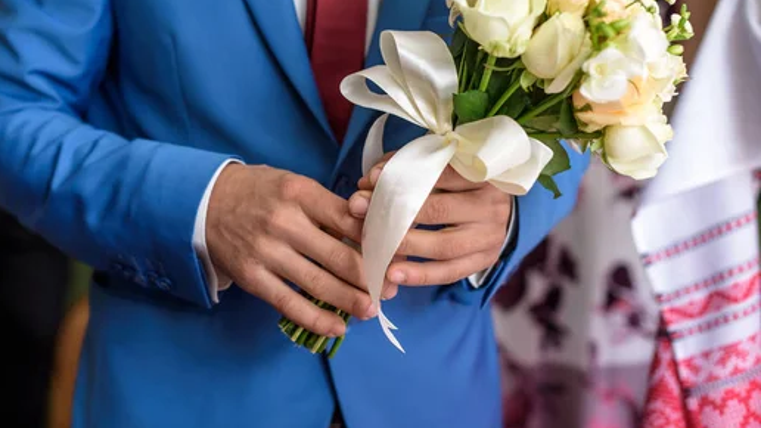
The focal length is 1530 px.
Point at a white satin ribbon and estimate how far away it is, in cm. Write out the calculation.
Pixel: (432, 152)
Opposite edges: (400, 350), (441, 40)
Apparent size = sqrt((441 - 400)^2 + (350 - 40)^2) = 313 px
Actual size ≈ 25.5 cm
Depth = focal length * actual size / apparent size = 1530 * 25.5 / 313 = 124.6 cm
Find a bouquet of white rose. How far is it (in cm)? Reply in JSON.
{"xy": [515, 80], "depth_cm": 122.4}
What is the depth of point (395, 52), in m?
1.28
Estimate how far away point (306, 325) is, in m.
1.31
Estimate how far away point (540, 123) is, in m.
1.26
